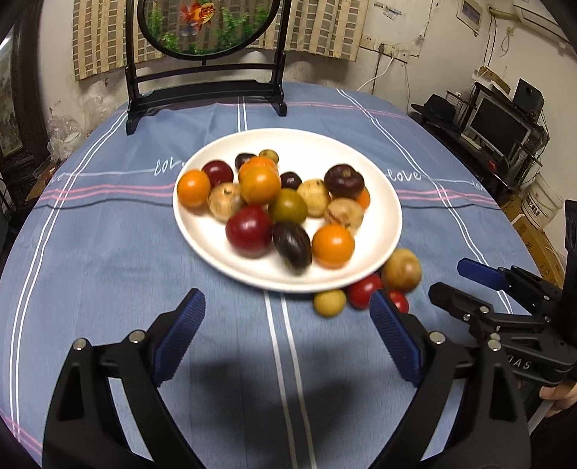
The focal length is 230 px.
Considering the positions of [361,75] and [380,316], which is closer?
[380,316]

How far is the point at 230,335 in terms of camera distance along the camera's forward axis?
0.163m

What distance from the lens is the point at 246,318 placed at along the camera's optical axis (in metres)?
0.175

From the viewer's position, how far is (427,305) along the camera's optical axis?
0.649 feet

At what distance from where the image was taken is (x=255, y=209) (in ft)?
0.633

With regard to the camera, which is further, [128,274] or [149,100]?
[149,100]

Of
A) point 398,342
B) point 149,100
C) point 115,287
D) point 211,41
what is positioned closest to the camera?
point 398,342

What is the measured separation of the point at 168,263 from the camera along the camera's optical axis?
0.192 meters

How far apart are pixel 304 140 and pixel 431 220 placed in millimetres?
223

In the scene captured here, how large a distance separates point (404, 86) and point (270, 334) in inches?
59.10

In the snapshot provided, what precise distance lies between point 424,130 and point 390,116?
0.373 ft

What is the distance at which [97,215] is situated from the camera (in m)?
0.207

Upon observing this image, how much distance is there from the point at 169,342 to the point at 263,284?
0.311 ft

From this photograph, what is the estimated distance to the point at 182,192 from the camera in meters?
0.196

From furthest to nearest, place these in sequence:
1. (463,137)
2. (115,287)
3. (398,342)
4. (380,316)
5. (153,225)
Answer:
(463,137) > (153,225) > (115,287) > (380,316) > (398,342)

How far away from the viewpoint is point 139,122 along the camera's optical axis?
1.260 feet

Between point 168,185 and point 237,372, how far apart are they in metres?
0.234

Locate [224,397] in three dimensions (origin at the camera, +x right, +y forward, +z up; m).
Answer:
(-0.046, 0.131, -0.120)

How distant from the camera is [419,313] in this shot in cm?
19.1

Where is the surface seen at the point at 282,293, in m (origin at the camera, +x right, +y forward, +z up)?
(-0.005, 0.190, -0.050)

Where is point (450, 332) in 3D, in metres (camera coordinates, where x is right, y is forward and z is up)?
(0.170, 0.177, -0.105)

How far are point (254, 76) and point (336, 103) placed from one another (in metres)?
0.671
